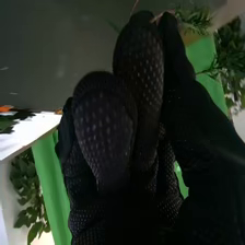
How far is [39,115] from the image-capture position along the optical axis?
10.35 inches

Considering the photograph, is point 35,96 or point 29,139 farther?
point 29,139

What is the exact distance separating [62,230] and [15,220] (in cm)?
217.7

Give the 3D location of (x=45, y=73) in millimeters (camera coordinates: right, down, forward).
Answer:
(-109, -38, 171)

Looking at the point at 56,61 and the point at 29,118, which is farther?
the point at 29,118

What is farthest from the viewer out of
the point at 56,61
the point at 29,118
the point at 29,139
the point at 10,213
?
the point at 10,213

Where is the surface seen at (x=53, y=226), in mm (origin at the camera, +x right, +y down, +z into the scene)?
(-752, 630, 1303)

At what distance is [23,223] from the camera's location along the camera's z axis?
2.682m

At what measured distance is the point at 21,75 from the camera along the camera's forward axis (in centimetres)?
15.2

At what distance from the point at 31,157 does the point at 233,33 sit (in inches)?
165.65

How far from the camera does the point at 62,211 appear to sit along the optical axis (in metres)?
1.313

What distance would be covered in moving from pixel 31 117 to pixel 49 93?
0.236 feet

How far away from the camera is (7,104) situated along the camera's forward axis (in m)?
0.178

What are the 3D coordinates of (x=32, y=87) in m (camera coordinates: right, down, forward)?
(-0.133, -0.028, 0.179)

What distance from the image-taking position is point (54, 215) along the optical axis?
4.287ft

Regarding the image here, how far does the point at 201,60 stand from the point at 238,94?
1874 millimetres

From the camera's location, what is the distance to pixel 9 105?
0.183 m

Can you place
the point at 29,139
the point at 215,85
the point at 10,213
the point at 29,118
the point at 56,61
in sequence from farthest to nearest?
the point at 10,213 → the point at 215,85 → the point at 29,139 → the point at 29,118 → the point at 56,61

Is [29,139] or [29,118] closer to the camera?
[29,118]

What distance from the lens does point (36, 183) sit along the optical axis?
2.713 m

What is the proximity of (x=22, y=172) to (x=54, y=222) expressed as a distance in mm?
2011

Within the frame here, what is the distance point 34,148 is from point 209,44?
183.0 cm

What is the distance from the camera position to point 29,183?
2.687 metres
